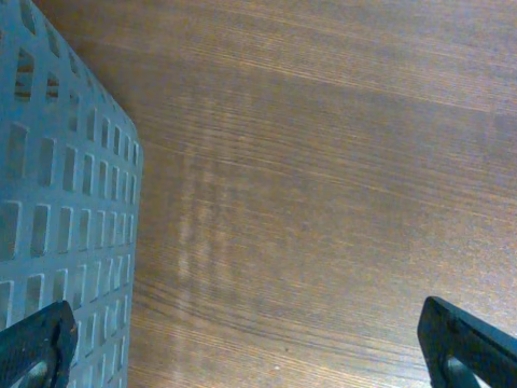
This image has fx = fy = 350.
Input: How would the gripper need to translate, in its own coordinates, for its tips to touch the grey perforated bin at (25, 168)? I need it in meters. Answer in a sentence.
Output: From the current fingertip position, the grey perforated bin at (25, 168) is reached by moving 0.11 m to the left, 0.01 m up and 0.08 m forward.
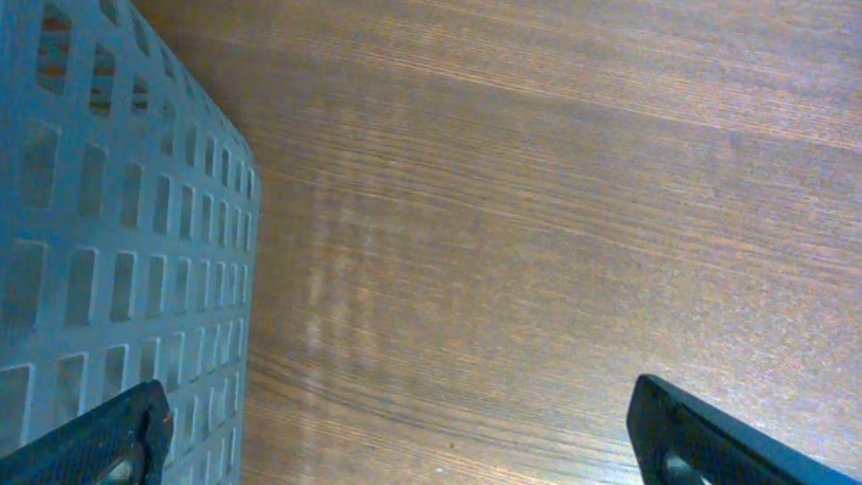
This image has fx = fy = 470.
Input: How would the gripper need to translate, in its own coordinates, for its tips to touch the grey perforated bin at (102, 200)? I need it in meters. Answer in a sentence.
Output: From the current fingertip position, the grey perforated bin at (102, 200) is reached by moving 0.11 m to the left, 0.01 m up and 0.08 m forward.
